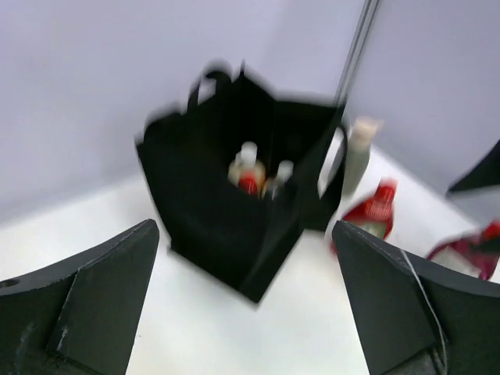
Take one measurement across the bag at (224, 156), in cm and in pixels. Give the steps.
True size ≈ 30.9 cm
Endpoints: (159, 115), (327, 222)
Apparent size = √((327 − 159)² + (222 − 115)²) = 199 px
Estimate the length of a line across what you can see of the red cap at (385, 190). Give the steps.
True size ≈ 3.6 cm
Endpoints: (383, 200), (389, 178)
Apparent size = √((389 − 383)² + (200 − 178)²) = 23 px
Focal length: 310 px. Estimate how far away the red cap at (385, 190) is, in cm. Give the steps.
Depth = focal length × true size / apparent size = 310 × 3.6 / 23 = 48.5 cm
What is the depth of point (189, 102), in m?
0.492
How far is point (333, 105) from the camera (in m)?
0.470
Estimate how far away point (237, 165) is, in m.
0.584
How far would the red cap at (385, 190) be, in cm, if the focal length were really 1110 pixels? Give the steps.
Depth = focal length × true size / apparent size = 1110 × 3.6 / 23 = 173.7 cm
